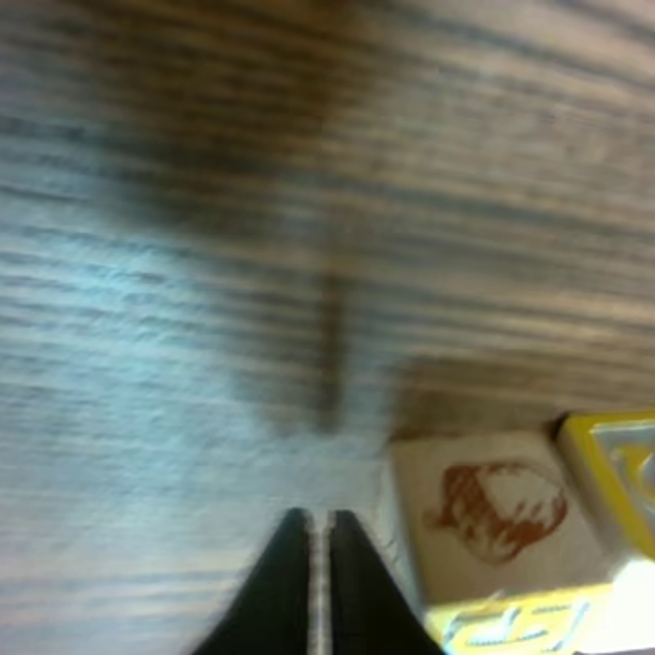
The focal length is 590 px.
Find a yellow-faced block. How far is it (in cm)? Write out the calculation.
Pixel: (510, 557)
Endpoints: (409, 558), (596, 531)
Apparent span = sqrt((596 - 409)^2 + (558 - 531)^2) = 189 px
True span ≈ 3.1 cm
Depth = focal length * true span / apparent span = 590 * 3.1 / 189 = 9.7 cm
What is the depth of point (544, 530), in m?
0.093
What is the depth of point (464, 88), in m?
0.065
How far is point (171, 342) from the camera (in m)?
0.086
